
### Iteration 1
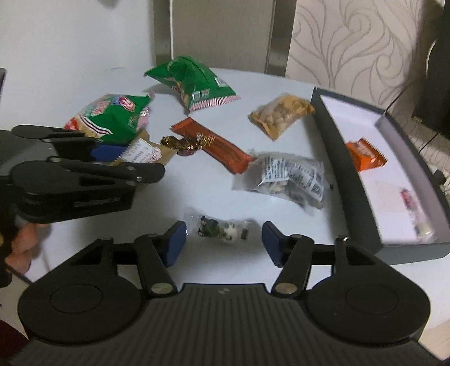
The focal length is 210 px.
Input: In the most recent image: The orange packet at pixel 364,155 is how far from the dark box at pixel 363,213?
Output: Straight-line distance, the dark box at pixel 363,213 to the orange packet at pixel 364,155: 10.3cm.

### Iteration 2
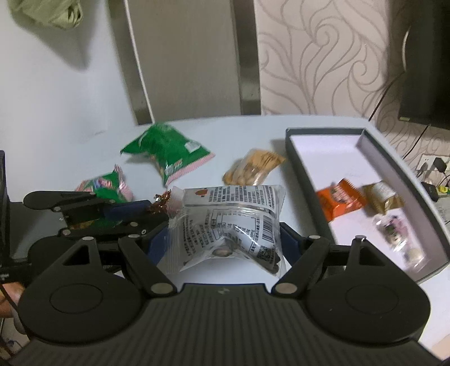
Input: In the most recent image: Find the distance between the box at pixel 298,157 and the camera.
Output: The box at pixel 298,157 is at a depth of 27.2cm.
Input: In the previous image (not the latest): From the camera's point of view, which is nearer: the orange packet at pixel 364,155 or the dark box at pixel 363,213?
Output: Of the orange packet at pixel 364,155 and the dark box at pixel 363,213, nearest the camera position is the dark box.
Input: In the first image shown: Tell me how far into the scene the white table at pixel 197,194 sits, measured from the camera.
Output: In camera coordinates, the white table at pixel 197,194 has a depth of 19.8cm.
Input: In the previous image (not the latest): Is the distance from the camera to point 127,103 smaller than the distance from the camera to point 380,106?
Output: yes
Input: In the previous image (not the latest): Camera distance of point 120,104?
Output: The camera's distance to point 120,104 comes out to 20.7cm.
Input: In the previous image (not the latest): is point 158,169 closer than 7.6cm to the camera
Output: no
